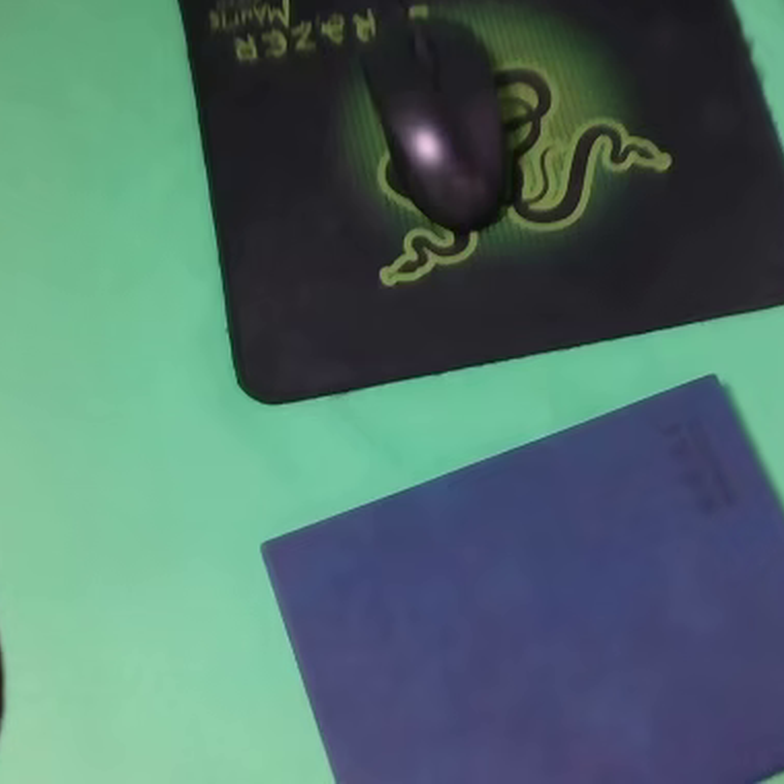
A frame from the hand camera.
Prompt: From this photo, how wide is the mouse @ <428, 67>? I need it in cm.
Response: 5.5 centimeters.

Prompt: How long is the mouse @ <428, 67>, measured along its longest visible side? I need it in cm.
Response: 10.9 centimeters.

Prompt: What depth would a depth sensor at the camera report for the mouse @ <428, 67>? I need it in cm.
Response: 59.3 centimeters.

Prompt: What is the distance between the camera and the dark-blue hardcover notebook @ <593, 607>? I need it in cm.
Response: 51.7 centimeters.

